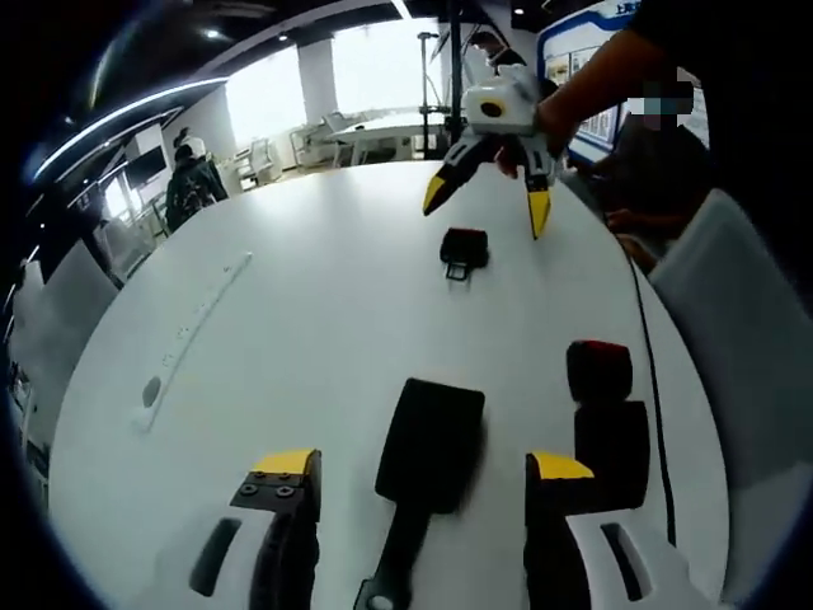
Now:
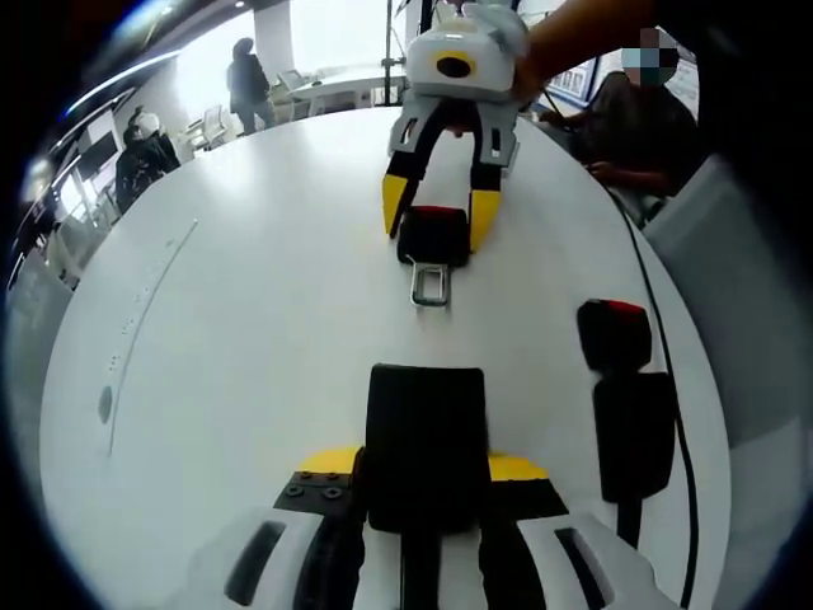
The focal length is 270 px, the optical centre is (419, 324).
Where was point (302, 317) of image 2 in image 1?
[344, 341]
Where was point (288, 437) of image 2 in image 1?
[322, 429]
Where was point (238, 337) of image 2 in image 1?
[289, 350]
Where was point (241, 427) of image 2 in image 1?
[284, 418]
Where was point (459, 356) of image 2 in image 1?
[463, 381]
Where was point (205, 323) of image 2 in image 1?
[260, 336]
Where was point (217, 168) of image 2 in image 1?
[270, 202]
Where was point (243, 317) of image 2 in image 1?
[294, 335]
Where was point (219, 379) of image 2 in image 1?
[269, 380]
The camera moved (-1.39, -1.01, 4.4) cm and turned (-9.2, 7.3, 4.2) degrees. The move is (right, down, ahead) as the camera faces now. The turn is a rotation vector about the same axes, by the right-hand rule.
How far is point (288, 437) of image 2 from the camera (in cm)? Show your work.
Same point in image 1: (322, 429)
Lens distortion: too large to triangulate
Depth ≈ 12.3 cm
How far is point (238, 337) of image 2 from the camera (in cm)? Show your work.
Same point in image 1: (289, 350)
Lens distortion: too large to triangulate
Depth ≈ 15.3 cm
